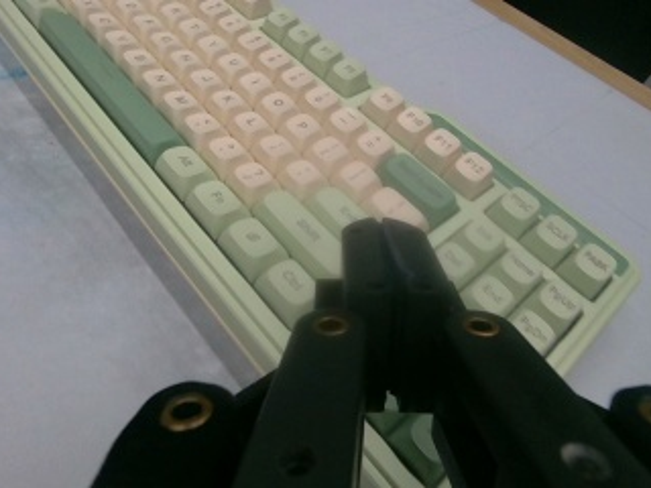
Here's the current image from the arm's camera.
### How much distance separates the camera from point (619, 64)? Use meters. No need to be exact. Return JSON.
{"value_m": 1.40}

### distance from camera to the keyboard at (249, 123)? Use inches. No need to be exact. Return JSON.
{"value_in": 8}

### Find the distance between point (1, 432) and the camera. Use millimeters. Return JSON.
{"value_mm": 139}

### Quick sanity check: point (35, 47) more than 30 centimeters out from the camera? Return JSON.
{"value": false}

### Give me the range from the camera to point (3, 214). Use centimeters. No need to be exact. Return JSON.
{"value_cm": 19}

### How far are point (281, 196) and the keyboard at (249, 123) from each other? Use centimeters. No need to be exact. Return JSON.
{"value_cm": 5}

